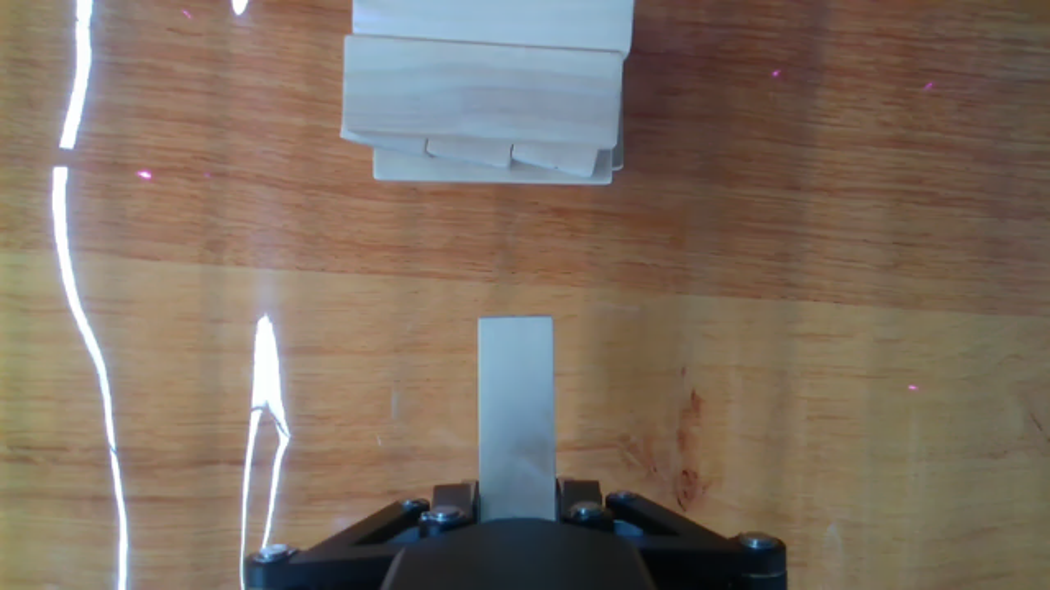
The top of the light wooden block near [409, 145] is 9.5 cm above the table.
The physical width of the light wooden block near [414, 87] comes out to 2.5 cm.
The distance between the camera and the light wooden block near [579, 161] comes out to 21.5 cm.
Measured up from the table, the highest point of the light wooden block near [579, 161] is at 9.2 cm.
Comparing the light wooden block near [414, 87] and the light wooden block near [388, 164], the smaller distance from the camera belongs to the light wooden block near [414, 87].
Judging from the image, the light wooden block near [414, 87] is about 7.5 cm long.
